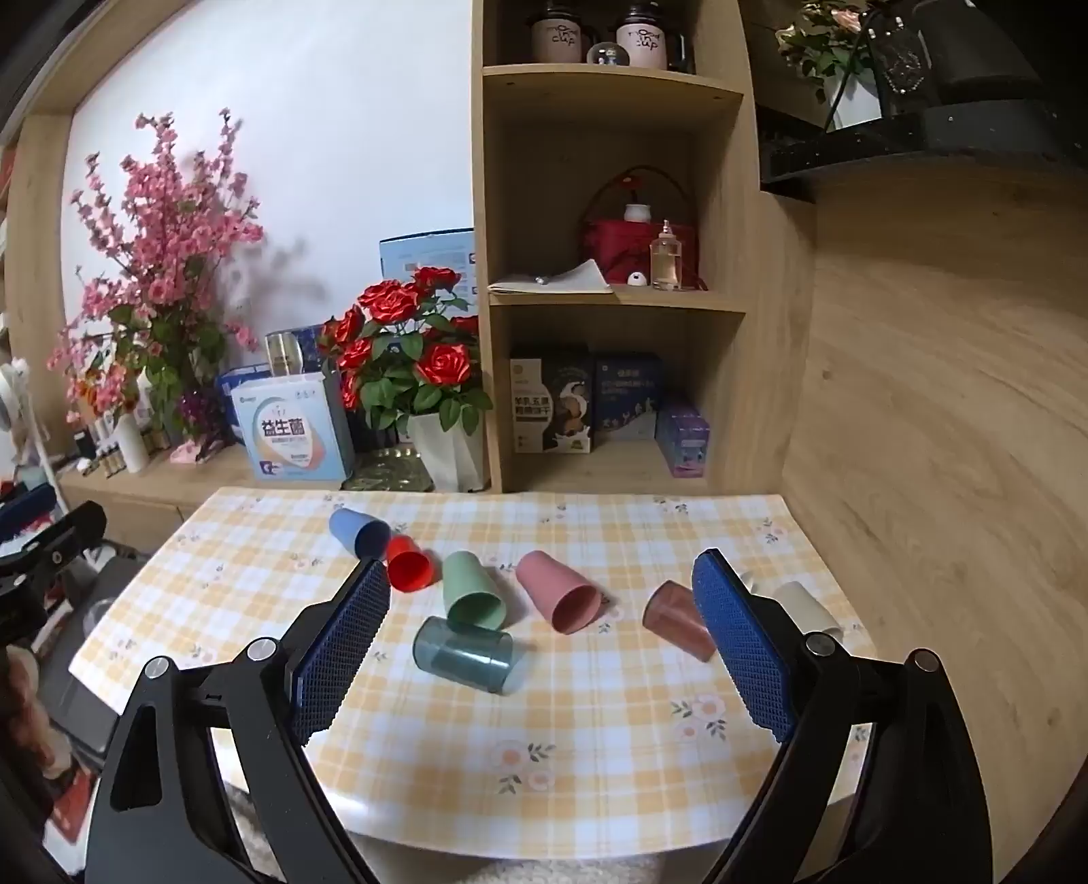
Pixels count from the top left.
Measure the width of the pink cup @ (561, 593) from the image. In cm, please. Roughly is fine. 6 cm
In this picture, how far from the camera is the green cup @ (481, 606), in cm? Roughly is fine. 50 cm
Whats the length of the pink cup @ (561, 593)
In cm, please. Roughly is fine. 12 cm
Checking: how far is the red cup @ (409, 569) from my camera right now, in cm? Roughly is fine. 56 cm
